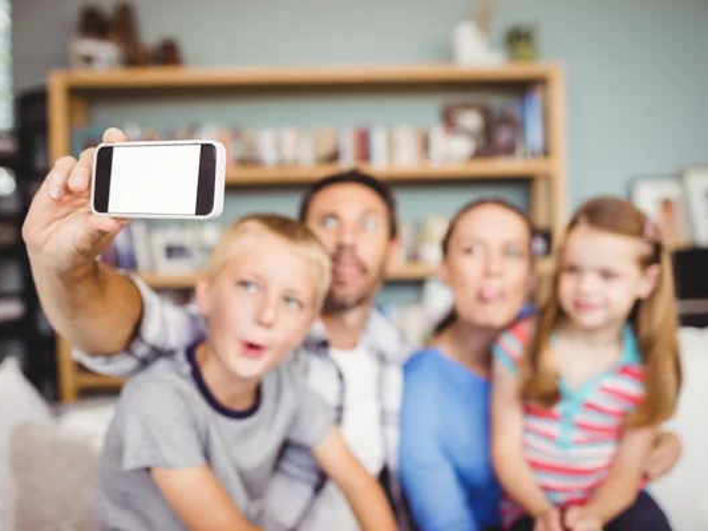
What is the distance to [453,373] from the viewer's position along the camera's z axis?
1.12 m

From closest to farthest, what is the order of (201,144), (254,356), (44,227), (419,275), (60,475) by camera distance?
1. (201,144)
2. (44,227)
3. (254,356)
4. (60,475)
5. (419,275)

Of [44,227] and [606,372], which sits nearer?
[44,227]

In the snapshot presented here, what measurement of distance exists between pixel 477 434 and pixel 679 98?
3.01 m

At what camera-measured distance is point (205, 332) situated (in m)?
0.98

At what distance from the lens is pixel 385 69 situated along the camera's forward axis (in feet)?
9.87

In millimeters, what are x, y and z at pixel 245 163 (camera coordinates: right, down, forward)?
(-500, -467, 3095)

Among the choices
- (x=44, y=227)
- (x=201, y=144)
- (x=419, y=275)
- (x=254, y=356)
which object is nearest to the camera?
(x=201, y=144)

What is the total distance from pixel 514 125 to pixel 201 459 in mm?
2650

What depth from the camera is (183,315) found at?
96 cm

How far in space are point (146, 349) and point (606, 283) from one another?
2.32 feet

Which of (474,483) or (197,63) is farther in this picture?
(197,63)

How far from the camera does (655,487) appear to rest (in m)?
1.25

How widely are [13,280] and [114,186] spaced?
3.34 metres

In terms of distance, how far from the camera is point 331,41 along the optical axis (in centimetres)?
341

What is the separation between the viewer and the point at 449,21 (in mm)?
3381

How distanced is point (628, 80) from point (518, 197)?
2.79 ft

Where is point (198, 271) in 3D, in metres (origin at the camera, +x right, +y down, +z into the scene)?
(-0.71, 0.03, 3.09)

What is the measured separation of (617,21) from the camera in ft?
11.3

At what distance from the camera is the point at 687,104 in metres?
3.47

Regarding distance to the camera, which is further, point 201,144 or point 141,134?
point 141,134

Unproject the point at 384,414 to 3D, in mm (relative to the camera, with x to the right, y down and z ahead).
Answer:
(50, 247, 1118)

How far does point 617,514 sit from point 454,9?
2.88 meters
